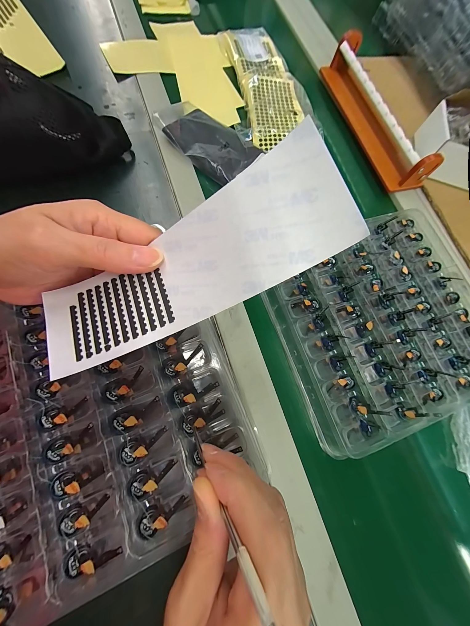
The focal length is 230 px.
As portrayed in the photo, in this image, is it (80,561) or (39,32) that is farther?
(39,32)

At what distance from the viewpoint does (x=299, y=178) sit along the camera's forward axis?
0.110m

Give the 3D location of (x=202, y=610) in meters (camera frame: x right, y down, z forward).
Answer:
(-0.015, 0.138, 0.104)

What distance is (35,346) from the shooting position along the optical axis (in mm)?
194

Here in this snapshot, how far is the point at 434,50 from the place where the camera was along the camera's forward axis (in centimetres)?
43.6

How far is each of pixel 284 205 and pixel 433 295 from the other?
1.011 ft

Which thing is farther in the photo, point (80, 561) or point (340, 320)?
point (340, 320)

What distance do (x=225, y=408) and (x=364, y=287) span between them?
0.235 m

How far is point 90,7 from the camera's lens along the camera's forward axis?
1.361ft

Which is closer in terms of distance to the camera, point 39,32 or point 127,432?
point 127,432

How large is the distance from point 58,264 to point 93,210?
37 mm

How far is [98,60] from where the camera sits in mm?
381

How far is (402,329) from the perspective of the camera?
0.281 meters

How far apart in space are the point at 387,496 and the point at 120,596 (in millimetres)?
603

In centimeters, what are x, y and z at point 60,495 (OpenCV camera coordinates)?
(-12.6, 13.2, 16.3)

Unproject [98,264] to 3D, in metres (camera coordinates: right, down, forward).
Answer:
(-0.078, -0.028, 0.130)

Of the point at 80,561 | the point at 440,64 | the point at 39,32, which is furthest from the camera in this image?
the point at 440,64

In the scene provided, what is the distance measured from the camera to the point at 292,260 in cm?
11.6

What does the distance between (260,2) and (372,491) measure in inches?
50.60

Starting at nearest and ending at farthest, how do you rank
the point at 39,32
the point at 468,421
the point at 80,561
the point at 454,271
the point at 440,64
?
the point at 80,561 < the point at 468,421 < the point at 454,271 < the point at 39,32 < the point at 440,64

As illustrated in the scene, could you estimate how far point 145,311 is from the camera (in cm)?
14.2

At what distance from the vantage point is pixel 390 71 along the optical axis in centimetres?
50.1
